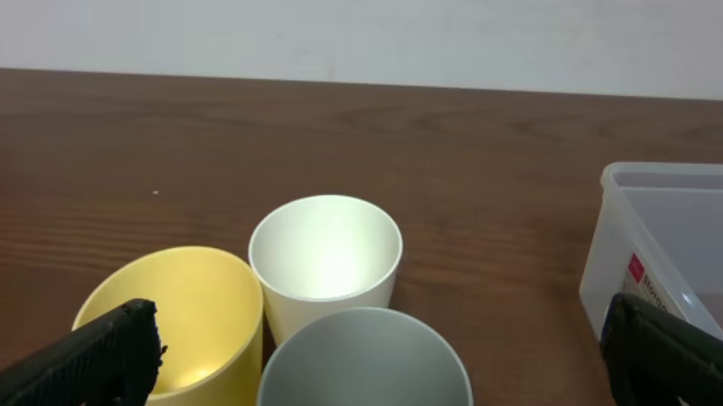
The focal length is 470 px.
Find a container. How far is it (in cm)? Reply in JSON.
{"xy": [710, 238], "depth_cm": 30.3}
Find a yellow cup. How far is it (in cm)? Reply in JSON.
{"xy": [201, 284], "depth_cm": 23.0}
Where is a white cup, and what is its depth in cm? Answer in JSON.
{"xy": [326, 248], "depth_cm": 27.4}
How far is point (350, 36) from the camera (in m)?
0.566
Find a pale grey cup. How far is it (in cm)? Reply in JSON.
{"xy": [366, 362], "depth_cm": 20.7}
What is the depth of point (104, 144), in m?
0.459
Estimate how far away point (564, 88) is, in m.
0.593
